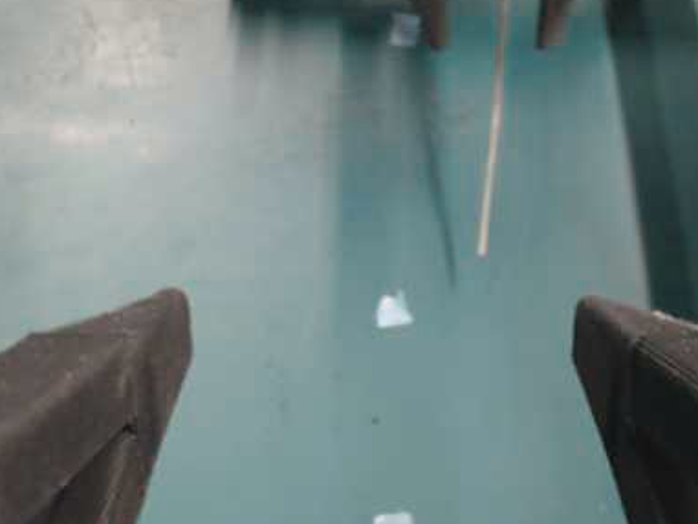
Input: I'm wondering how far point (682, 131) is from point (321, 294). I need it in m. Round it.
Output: 0.14 m
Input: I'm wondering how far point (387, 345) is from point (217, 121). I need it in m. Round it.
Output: 0.10 m
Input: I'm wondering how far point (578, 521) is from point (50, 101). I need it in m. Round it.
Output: 0.21 m
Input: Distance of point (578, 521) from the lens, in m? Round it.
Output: 0.29 m
